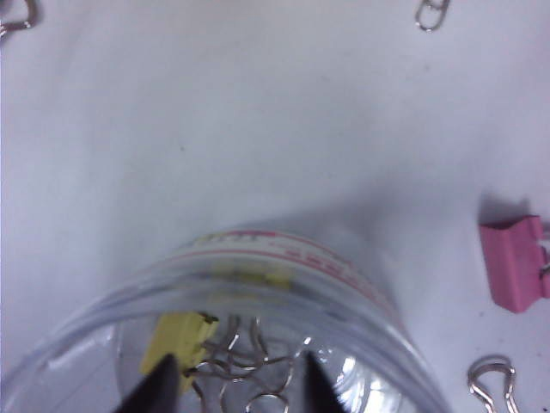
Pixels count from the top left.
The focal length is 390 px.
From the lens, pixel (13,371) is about 14 centimetres away.
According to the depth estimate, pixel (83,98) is 13 centimetres from the camera.
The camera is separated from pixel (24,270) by 13 centimetres.
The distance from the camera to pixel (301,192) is 12 centimetres.
